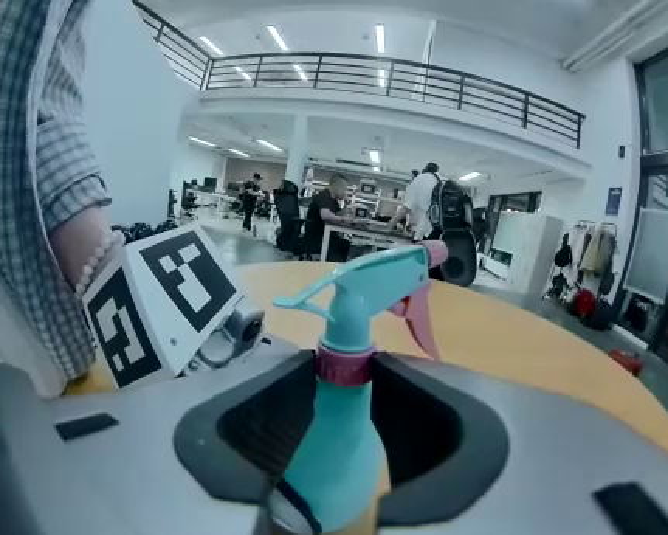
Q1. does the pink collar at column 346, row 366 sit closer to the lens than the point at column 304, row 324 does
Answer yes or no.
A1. Yes

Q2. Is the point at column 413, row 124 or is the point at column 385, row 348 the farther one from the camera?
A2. Looking at the point at column 413, row 124 and the point at column 385, row 348, the one further back is the point at column 413, row 124.

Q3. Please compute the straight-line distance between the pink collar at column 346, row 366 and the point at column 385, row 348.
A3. From the pink collar at column 346, row 366 to the point at column 385, row 348 it is 1.0 ft.

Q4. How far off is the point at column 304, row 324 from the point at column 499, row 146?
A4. From the point at column 499, row 146 to the point at column 304, row 324 it is 14.2 ft.

